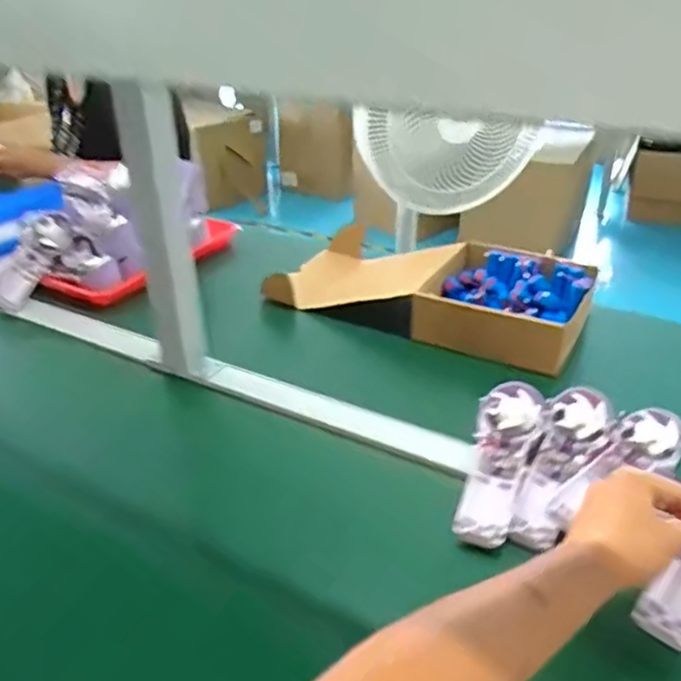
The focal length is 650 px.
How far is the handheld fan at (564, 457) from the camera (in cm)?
62.1
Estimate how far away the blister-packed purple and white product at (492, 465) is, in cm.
62.6
